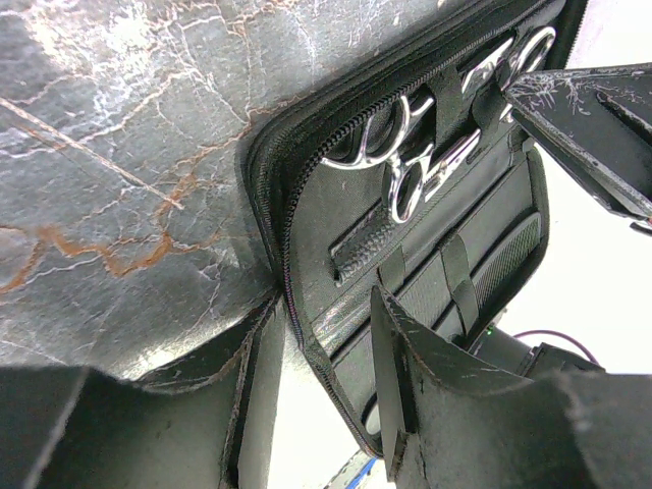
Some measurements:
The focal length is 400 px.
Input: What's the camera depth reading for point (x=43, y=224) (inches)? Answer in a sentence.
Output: The depth is 3.1 in.
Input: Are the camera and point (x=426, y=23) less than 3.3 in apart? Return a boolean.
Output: False
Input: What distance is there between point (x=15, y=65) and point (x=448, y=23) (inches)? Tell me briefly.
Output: Looks like 5.3 in.
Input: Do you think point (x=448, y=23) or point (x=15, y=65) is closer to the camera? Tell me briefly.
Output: Going with point (x=15, y=65).
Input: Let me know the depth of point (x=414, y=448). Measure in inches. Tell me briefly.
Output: 2.8 in, roughly.
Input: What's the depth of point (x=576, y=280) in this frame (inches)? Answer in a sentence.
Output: The camera is 28.0 in from point (x=576, y=280).
